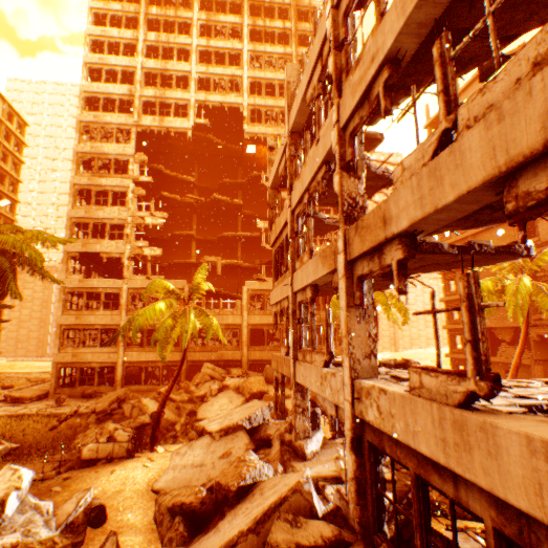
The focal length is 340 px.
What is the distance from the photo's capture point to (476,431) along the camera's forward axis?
11.5 ft

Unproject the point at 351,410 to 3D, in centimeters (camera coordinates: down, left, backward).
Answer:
(263, -147, -650)

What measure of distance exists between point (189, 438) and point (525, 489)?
57.7 ft

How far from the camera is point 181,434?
18.0 meters

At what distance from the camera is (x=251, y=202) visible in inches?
1643

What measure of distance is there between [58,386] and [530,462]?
30.4m

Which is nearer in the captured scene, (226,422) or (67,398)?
(226,422)

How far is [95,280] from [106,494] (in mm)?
20327

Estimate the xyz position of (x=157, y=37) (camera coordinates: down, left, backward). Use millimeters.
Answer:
(-22929, 11346, -32193)

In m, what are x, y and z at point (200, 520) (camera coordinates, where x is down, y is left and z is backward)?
(5.81, 1.74, -7.77)

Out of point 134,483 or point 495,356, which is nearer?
point 134,483

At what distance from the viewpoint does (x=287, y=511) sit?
5974 mm

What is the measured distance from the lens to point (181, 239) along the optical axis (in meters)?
36.1

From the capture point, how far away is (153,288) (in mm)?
17780

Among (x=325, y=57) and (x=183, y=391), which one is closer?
(x=325, y=57)

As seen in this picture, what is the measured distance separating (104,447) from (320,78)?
15230 mm

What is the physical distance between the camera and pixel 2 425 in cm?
1797

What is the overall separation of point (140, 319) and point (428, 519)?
13.3 meters

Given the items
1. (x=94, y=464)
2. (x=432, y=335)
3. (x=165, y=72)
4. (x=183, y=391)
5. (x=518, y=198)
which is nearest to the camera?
(x=518, y=198)

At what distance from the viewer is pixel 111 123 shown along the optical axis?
2987 centimetres

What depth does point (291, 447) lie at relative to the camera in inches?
439

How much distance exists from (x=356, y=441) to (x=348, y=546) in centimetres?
169

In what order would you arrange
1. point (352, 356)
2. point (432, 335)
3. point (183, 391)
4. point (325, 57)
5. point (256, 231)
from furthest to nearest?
point (432, 335)
point (256, 231)
point (183, 391)
point (325, 57)
point (352, 356)
